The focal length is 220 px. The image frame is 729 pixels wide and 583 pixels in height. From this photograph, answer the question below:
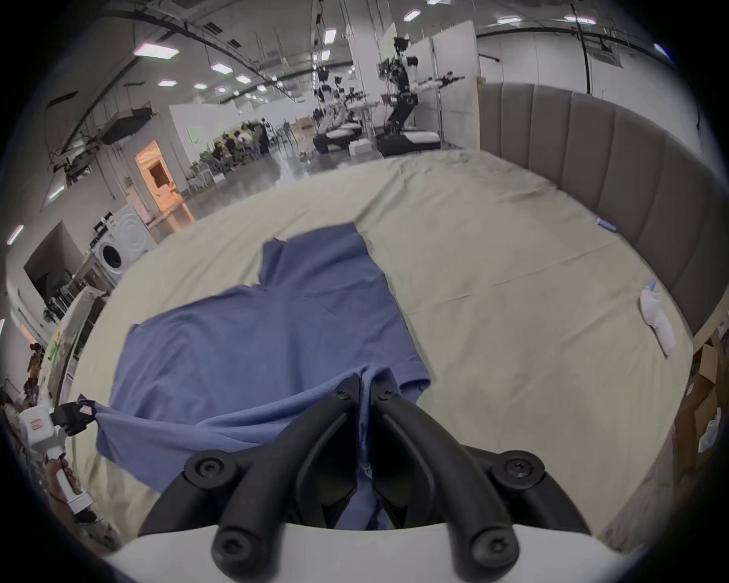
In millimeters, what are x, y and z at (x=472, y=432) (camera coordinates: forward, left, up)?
(155, -100, -129)

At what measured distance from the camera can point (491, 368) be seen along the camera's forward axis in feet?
0.630

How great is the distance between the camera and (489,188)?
0.470 m

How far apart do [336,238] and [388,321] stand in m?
0.179

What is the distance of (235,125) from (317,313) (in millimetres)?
7663

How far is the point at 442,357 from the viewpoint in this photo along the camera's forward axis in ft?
0.698

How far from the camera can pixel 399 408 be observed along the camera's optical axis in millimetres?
74

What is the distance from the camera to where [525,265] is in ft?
0.908

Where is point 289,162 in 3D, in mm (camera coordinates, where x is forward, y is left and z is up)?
(3518, 1439, 2491)

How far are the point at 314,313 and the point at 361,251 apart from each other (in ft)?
0.411

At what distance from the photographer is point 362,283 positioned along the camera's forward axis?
0.290 meters

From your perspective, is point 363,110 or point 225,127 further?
point 225,127

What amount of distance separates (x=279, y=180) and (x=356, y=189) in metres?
2.696

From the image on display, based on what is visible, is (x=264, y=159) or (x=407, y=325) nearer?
(x=407, y=325)

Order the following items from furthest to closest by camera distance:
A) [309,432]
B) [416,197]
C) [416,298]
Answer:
[416,197]
[416,298]
[309,432]

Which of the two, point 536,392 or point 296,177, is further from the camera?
point 296,177

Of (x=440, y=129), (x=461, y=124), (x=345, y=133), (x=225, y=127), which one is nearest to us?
(x=461, y=124)

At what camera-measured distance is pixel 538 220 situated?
349 mm

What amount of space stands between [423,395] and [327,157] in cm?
377.0

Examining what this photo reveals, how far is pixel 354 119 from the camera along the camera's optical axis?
126.31 inches

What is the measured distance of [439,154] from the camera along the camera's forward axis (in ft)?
2.467

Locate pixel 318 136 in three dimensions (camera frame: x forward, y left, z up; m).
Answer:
(3.062, 0.796, 2.697)

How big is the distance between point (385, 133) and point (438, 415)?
261.7 centimetres
